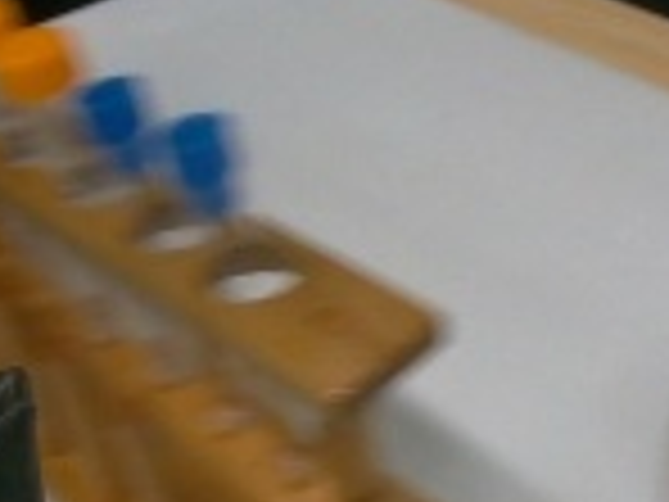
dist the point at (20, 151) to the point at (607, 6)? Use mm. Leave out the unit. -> 401
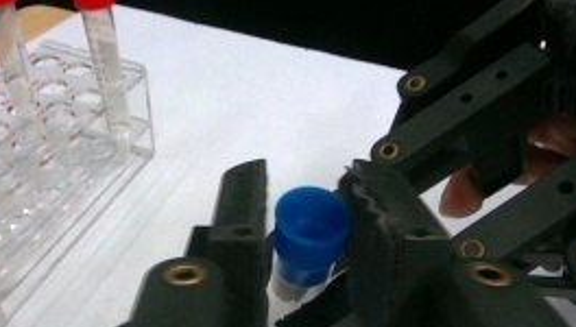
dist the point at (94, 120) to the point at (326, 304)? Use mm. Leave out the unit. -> 199
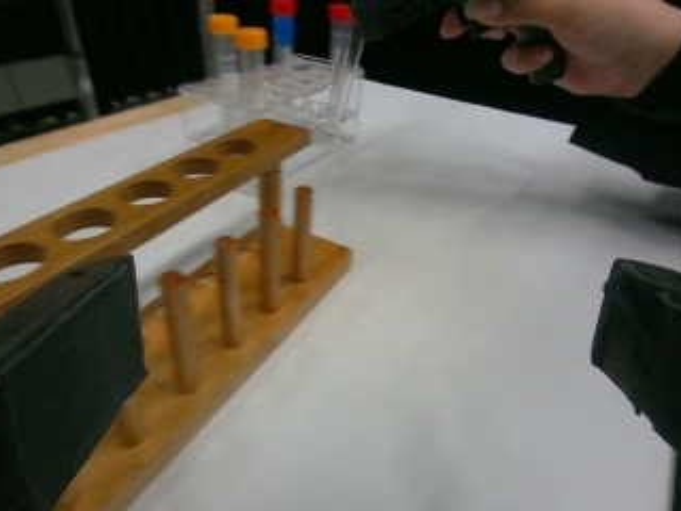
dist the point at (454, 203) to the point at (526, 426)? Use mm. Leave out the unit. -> 210
